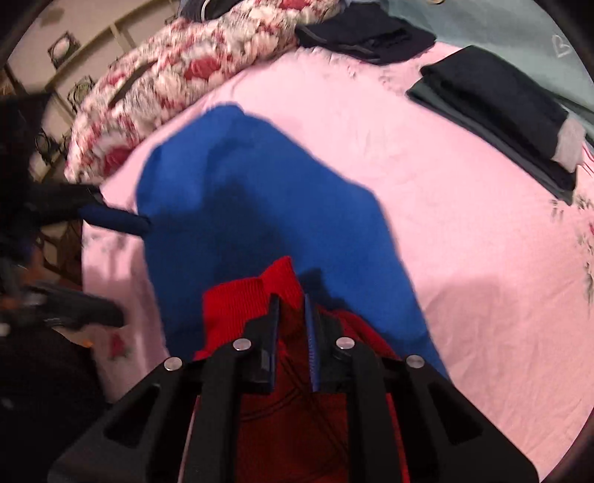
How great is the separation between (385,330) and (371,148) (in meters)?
0.173

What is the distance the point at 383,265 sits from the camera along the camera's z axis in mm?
135

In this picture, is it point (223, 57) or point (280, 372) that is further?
point (223, 57)

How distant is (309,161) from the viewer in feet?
0.596

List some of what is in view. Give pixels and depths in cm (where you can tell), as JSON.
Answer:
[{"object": "blue cloth", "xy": [259, 207], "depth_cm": 17.1}, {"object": "floral quilt", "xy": [193, 56]}]

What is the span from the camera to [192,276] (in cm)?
15.6

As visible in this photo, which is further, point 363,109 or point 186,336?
point 363,109

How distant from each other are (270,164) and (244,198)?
0.039m

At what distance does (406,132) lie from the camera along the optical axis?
0.686 ft

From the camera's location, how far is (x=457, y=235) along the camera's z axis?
15.1 cm

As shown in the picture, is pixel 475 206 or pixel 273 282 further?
pixel 475 206

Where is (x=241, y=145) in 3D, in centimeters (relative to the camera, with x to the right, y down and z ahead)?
(-5.5, -10.2, 22.0)

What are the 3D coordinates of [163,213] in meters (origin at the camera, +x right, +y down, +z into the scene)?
(-0.123, -0.028, 0.190)

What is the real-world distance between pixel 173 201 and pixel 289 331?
0.165 meters

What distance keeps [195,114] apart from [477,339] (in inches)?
18.73

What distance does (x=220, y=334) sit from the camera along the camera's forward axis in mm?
115

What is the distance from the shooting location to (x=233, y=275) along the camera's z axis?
0.152 meters

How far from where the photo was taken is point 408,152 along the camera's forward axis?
197 millimetres
